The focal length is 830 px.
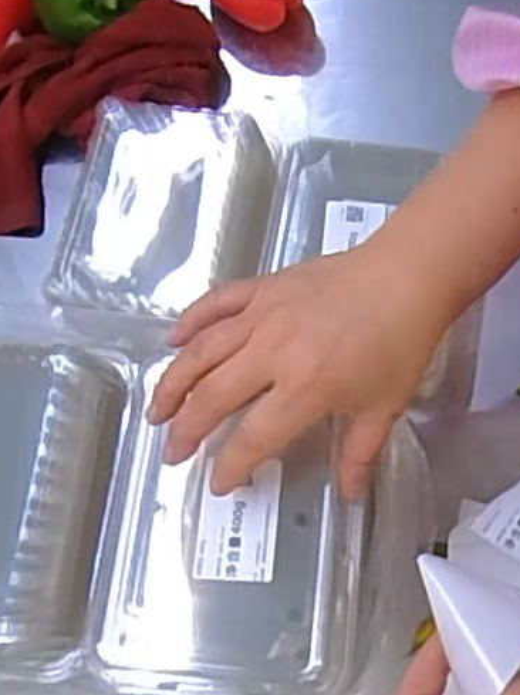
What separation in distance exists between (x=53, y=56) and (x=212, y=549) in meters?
0.413

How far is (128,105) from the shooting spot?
566 mm

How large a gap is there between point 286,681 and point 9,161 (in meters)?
0.428

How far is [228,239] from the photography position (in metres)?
0.545

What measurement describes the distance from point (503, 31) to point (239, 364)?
0.674ft

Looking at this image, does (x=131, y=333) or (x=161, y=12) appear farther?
(x=161, y=12)

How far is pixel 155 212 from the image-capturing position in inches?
22.09

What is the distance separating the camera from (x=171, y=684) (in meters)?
0.434

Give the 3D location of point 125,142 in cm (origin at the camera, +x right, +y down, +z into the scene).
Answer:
(-9.1, -14.1, 57.3)

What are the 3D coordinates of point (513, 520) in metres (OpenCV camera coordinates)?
(0.143, 0.097, 0.466)

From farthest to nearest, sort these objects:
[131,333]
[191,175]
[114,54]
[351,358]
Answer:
[114,54], [191,175], [131,333], [351,358]

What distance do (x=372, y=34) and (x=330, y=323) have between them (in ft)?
1.241

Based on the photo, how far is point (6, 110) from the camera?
2.127 ft

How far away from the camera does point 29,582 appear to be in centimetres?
42.7

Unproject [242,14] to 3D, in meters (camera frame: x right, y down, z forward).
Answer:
(-0.015, -0.271, 0.662)

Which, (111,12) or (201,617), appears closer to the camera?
(201,617)

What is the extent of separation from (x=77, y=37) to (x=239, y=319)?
364 millimetres

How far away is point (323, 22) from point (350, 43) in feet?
0.118

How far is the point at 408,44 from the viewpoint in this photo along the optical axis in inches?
25.70

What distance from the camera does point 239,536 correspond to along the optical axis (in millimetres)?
434

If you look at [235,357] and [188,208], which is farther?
[188,208]

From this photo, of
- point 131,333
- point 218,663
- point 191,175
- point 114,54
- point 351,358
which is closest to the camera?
point 351,358

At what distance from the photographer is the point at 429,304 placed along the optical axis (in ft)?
1.261
